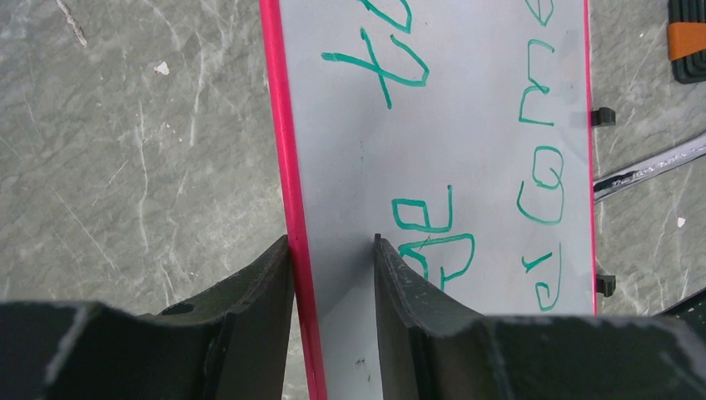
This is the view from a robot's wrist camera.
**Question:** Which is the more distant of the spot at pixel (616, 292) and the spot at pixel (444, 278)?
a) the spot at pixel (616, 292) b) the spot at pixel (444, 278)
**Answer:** a

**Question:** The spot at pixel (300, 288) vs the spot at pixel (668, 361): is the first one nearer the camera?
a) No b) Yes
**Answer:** a

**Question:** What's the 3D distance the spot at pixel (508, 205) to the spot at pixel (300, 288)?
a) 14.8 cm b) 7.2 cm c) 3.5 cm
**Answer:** a

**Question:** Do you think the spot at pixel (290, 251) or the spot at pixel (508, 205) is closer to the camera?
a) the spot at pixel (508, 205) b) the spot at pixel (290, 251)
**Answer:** b

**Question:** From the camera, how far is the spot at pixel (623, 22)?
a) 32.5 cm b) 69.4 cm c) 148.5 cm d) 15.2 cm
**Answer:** a

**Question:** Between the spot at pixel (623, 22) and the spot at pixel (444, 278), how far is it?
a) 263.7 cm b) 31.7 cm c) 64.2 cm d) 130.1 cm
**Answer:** b

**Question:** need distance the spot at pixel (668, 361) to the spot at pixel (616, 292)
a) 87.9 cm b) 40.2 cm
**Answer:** b

